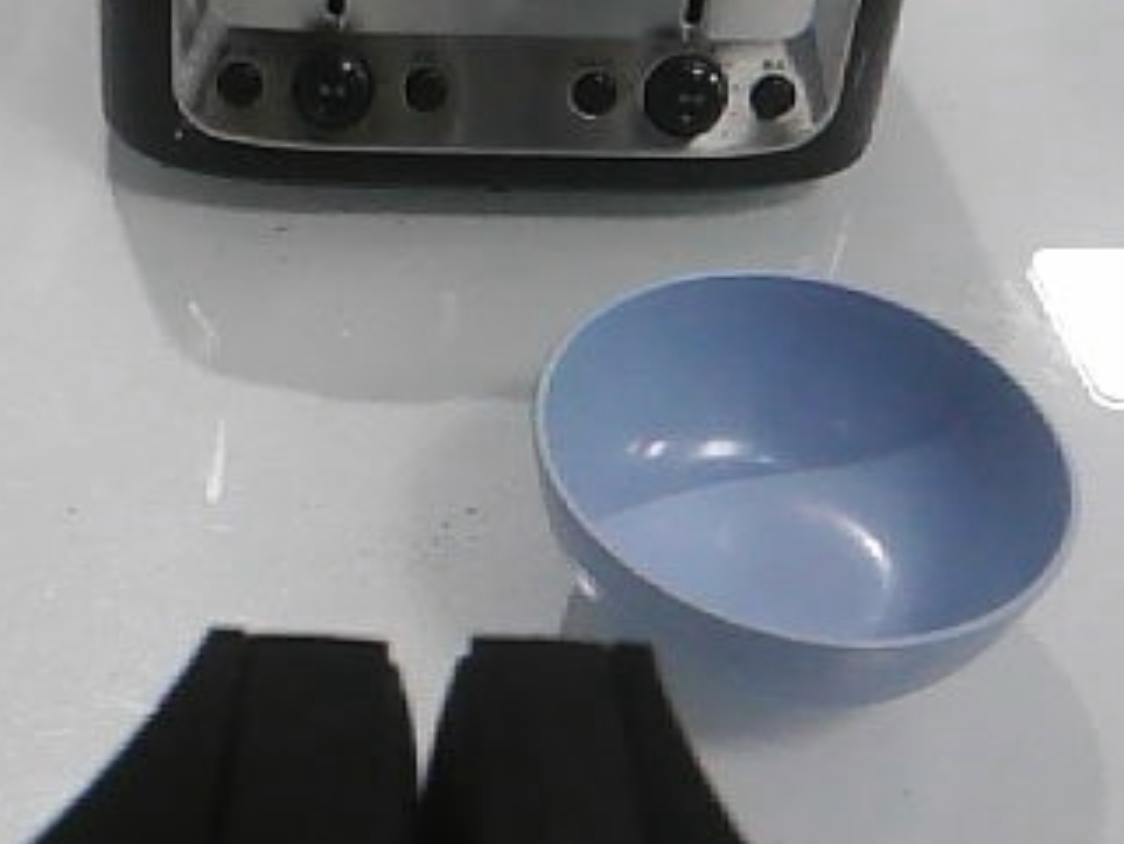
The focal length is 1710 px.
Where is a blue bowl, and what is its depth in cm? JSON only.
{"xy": [814, 499], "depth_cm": 48.4}
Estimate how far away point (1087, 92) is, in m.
0.679
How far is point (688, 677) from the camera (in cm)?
44.5
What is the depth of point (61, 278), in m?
0.552
